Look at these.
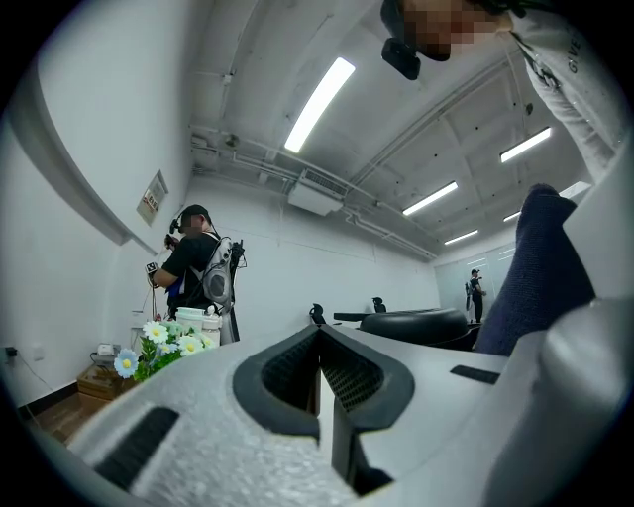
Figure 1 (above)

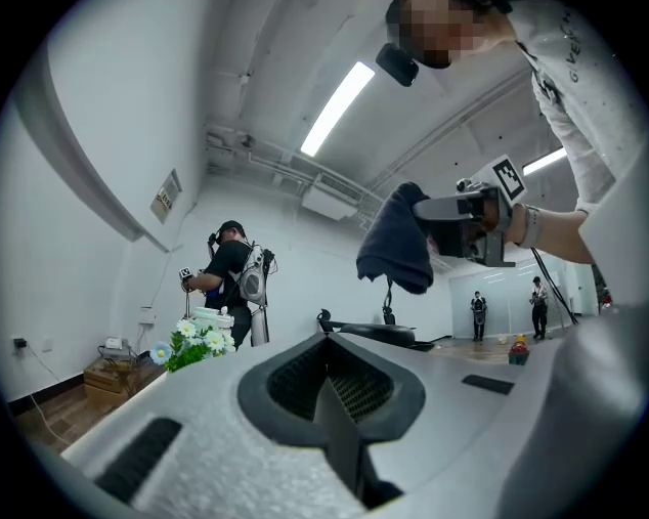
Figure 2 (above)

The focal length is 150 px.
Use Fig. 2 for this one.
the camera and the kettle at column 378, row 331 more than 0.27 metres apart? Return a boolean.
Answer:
false
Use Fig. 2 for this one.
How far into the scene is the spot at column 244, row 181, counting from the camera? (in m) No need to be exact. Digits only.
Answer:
2.6
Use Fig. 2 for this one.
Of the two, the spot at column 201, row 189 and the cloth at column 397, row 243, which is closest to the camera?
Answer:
cloth at column 397, row 243
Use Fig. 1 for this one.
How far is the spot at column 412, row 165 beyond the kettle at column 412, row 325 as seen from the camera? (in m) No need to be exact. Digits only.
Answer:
2.4
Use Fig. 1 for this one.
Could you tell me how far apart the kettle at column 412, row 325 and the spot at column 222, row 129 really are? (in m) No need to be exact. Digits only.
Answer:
2.8
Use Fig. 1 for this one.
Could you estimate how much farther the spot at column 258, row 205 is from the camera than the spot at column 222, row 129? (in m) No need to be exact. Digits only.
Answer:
1.1
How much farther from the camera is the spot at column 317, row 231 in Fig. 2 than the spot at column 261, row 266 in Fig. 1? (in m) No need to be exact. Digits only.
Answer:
0.7
